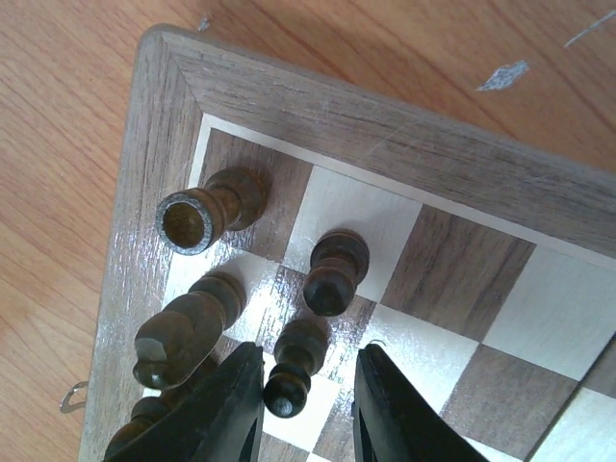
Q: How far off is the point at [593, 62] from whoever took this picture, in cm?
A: 10.1 cm
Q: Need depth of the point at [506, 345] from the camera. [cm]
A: 10.1 cm
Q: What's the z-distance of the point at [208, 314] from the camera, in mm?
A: 95 mm
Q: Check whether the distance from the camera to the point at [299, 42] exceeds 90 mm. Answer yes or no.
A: yes
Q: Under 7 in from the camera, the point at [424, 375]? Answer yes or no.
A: yes
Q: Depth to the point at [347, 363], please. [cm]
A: 11.3 cm
